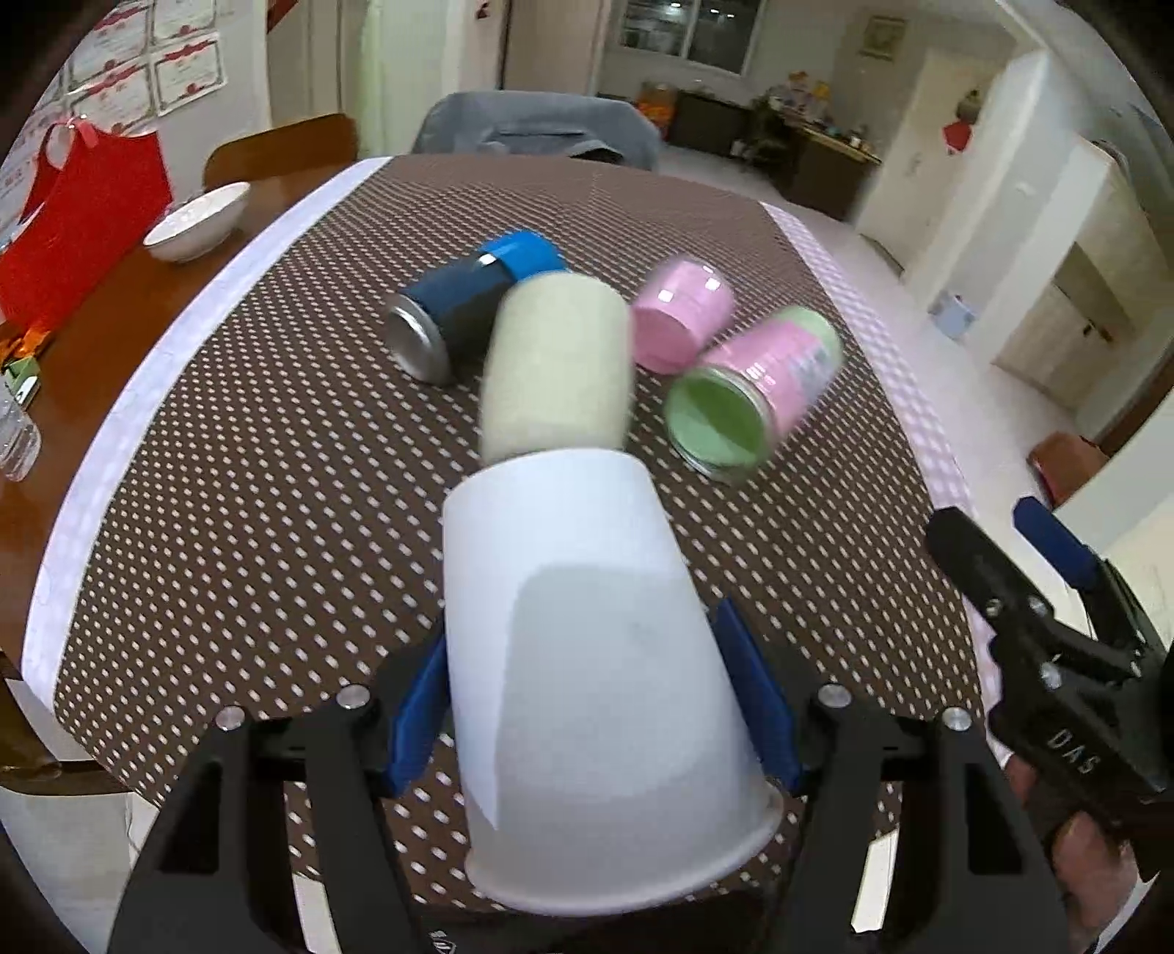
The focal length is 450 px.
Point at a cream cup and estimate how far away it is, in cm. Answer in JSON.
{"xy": [558, 368], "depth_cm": 19.2}
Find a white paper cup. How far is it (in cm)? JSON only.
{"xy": [595, 683], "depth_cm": 7.3}
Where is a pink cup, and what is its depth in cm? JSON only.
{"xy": [683, 312], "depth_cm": 25.9}
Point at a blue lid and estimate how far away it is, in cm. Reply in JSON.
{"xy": [526, 253], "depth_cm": 25.3}
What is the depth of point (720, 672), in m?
0.087
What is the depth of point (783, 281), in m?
0.419
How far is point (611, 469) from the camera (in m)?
0.105
